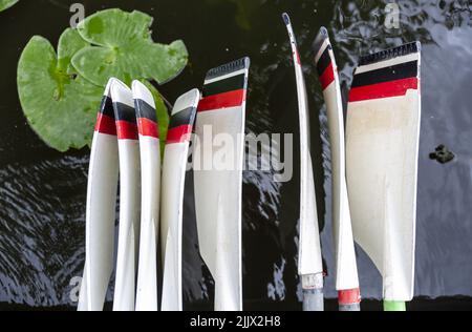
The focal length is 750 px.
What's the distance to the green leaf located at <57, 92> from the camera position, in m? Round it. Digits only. 1.70
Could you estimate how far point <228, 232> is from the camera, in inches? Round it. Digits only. 58
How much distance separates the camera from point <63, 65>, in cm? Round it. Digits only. 171
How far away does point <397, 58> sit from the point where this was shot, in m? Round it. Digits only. 1.51
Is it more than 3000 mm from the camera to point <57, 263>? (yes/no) no
